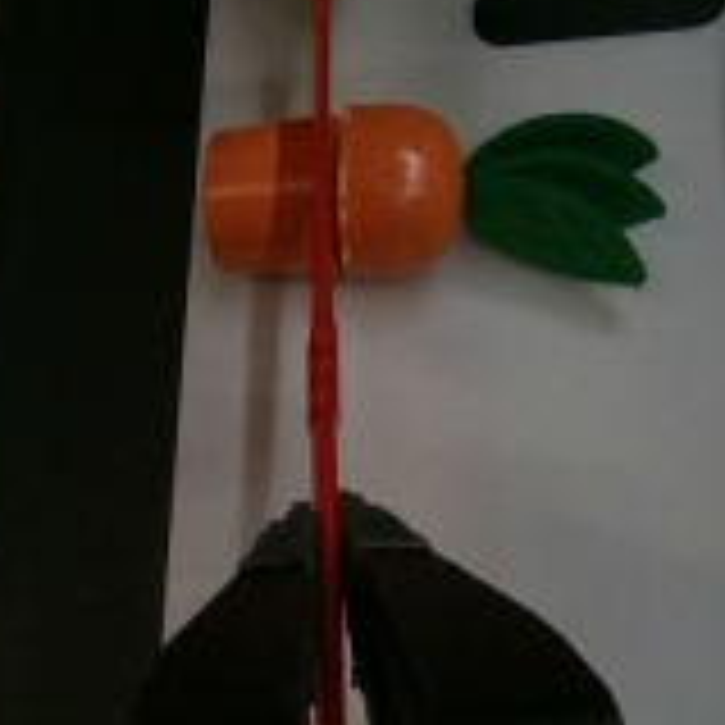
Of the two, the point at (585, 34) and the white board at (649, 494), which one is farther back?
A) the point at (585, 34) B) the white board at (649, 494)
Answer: A) the point at (585, 34)
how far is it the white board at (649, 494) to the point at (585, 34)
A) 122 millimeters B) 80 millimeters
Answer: A) 122 millimeters
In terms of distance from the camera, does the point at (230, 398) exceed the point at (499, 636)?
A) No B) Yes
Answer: B) Yes
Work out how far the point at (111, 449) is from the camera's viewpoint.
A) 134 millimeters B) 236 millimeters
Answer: B) 236 millimeters
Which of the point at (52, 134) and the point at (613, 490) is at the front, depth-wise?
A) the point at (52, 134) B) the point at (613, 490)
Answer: B) the point at (613, 490)
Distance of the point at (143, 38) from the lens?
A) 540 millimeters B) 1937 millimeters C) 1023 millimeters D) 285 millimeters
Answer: D) 285 millimeters
